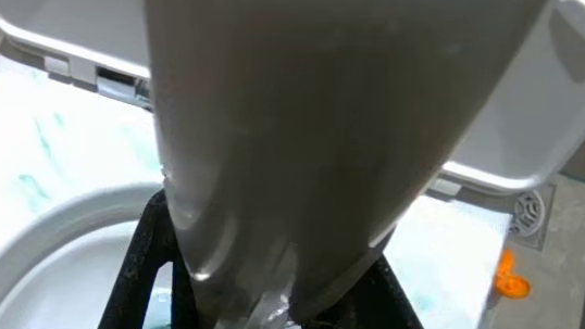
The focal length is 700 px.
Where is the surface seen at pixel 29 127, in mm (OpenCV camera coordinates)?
(-194, -29, 503)

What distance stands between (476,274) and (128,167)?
0.26 metres

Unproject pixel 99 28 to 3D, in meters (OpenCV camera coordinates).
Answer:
(-0.129, -0.091, 0.467)

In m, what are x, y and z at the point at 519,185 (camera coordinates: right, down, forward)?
(0.147, 0.015, 0.493)

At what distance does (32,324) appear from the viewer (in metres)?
0.54

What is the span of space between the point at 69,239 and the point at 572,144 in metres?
0.35

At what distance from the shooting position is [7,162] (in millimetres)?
490

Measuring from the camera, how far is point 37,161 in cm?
49.4

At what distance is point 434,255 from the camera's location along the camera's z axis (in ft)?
1.68

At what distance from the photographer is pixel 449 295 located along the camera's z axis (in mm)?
503

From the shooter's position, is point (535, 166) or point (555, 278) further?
point (555, 278)

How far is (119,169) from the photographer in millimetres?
500

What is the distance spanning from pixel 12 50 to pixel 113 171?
0.407ft

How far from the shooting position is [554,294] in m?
0.97

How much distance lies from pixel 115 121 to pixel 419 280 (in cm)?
24.6

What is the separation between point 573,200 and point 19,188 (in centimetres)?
80.7

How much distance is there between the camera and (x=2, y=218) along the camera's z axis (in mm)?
473

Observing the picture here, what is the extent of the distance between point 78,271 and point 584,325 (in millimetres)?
683

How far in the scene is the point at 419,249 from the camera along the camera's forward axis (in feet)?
1.68
